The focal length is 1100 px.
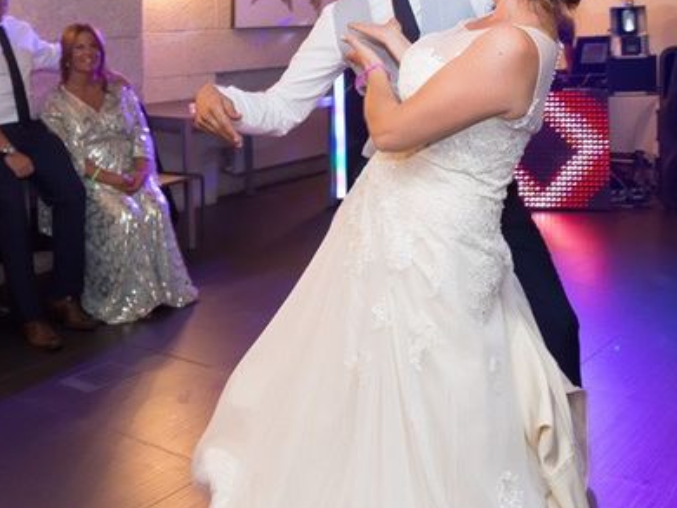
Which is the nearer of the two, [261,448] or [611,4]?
[261,448]

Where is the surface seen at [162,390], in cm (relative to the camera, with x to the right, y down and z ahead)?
(-63, 49, 393)

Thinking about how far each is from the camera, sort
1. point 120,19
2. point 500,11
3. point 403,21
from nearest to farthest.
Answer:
point 500,11 → point 403,21 → point 120,19

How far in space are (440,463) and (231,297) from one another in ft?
10.4

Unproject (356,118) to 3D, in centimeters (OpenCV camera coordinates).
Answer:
(12, -86, 696)

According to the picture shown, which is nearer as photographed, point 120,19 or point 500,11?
point 500,11

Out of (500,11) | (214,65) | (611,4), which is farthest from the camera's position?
(611,4)

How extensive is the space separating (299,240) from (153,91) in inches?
60.9

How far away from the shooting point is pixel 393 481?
6.87 feet

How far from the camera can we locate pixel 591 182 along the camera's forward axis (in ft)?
23.9

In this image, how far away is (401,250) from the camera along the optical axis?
2.17m

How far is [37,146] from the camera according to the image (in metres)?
4.87

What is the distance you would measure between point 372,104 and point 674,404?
7.19 feet

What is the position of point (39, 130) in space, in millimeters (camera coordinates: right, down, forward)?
(-1358, -559, 4948)

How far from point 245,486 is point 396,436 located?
1.22 feet

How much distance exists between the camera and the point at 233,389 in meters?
2.43

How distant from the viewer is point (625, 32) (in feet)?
25.6

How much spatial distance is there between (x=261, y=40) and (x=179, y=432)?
4971 millimetres

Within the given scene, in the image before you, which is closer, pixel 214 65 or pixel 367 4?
pixel 367 4

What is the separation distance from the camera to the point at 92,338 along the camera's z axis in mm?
4558

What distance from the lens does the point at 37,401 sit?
3.83 meters

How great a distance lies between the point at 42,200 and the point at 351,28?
294cm

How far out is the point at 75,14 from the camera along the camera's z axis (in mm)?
5764
